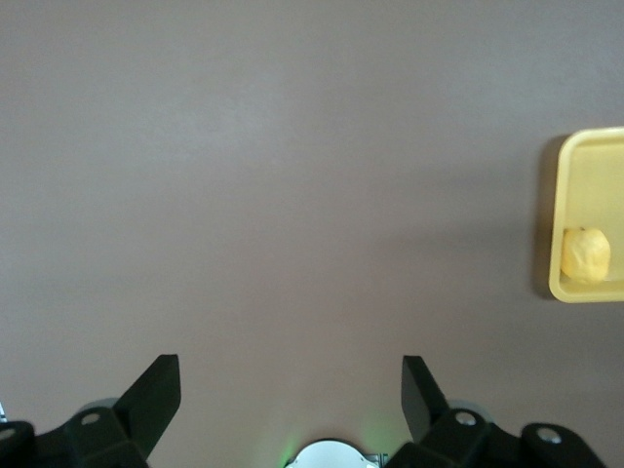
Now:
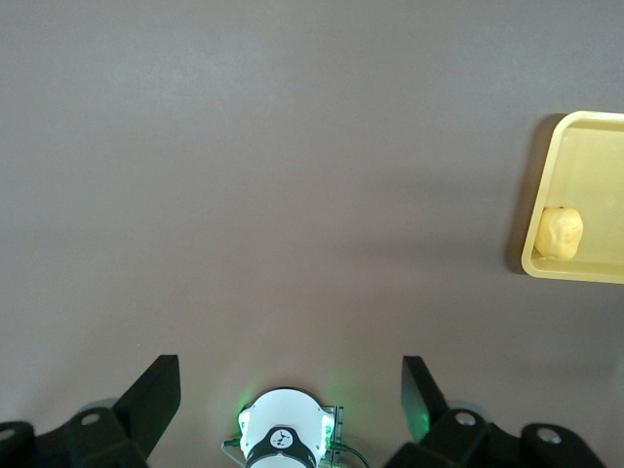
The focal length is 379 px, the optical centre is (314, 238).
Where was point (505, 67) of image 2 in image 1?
[499, 99]
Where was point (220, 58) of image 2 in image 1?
[223, 133]
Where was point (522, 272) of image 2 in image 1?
[552, 298]
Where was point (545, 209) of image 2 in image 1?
[565, 231]
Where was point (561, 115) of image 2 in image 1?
[565, 136]
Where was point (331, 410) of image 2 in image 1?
[376, 459]
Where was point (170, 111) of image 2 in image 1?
[183, 187]
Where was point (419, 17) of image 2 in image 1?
[405, 66]
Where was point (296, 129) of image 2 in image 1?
[302, 187]
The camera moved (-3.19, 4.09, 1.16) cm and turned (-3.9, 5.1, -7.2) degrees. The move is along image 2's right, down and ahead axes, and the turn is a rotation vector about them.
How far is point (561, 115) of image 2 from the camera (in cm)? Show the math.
Same point in image 1: (565, 136)
Lens distortion: small
With the camera's turn undone = (565, 136) rotated by (3.9, -5.1, 7.2) degrees = (535, 144)
Parallax in y = 144 − 115 = 29 px
Pixels from centre = 144 − 238 = -94 px
Depth = (focal length × move down − pixels from centre × move ahead) / parallax = (379 × 4.09 − (-94) × 1.16) / 29 = (1550.11 − (-109.04)) / 29 = 1659.15 / 29 = 57.2 cm
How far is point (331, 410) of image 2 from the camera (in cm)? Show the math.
Same point in image 1: (376, 459)
Lens distortion: small
With the camera's turn undone = (376, 459) rotated by (3.9, -5.1, 7.2) degrees = (315, 428)
Parallax in y = 428 − 410 = 18 px
Pixels from centre = 428 − 238 = 190 px
Depth = (focal length × move down − pixels from centre × move ahead) / parallax = (379 × 4.09 − 190 × 1.16) / 18 = (1550.11 − 220.4) / 18 = 1329.71 / 18 = 73.9 cm
